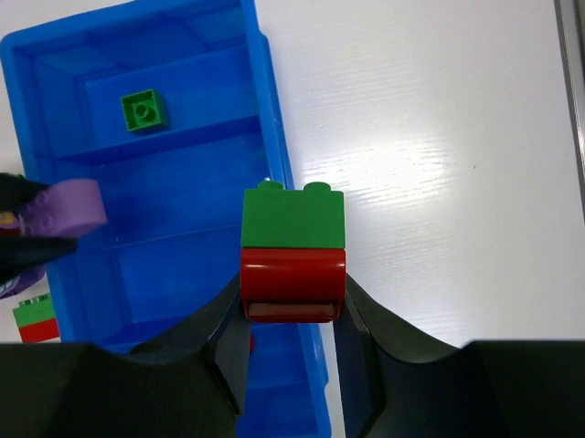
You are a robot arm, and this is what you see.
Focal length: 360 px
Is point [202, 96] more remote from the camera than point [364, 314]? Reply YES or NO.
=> YES
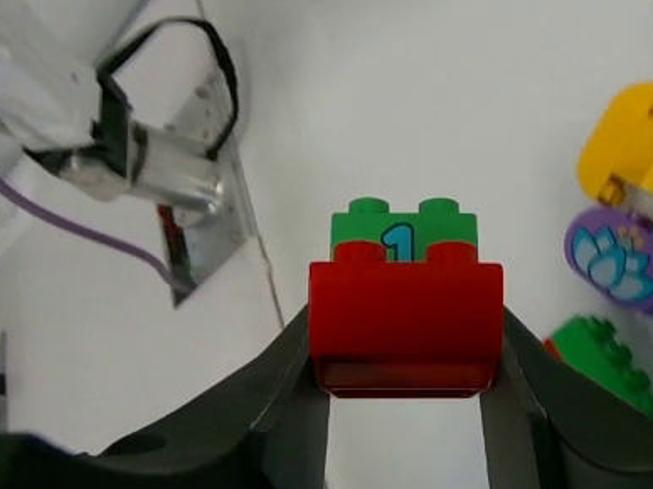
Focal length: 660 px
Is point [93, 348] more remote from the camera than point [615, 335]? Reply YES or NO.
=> YES
